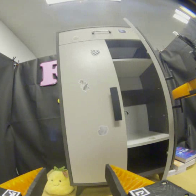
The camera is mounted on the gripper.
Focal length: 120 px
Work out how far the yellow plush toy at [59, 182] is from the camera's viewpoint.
Roughly 42.6 cm.
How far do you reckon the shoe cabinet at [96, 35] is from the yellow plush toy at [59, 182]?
Roughly 96.5 cm.
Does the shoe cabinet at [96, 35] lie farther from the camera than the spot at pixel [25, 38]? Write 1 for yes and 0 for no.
0
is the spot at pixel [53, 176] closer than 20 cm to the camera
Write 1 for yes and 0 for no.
0
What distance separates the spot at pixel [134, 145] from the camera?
Roughly 45.6 cm.
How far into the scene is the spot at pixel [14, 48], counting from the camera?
Roughly 149.1 cm.
